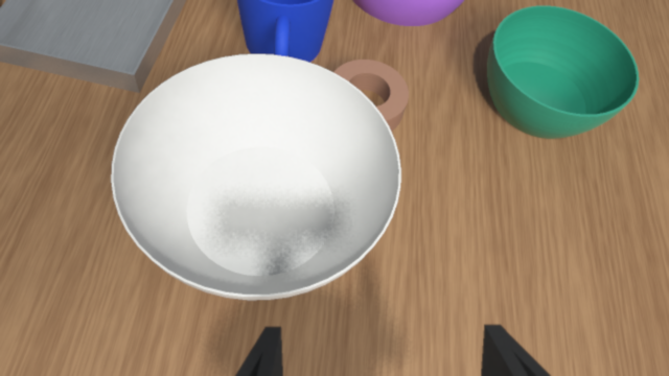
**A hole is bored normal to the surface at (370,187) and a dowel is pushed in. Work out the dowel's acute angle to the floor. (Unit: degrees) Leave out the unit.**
31

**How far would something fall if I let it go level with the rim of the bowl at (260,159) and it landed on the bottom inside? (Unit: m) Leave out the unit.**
0.057

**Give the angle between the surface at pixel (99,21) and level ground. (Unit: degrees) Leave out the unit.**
0

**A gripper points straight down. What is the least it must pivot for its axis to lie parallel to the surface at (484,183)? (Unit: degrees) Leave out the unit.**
90

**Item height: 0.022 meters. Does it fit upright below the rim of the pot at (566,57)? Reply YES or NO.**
YES

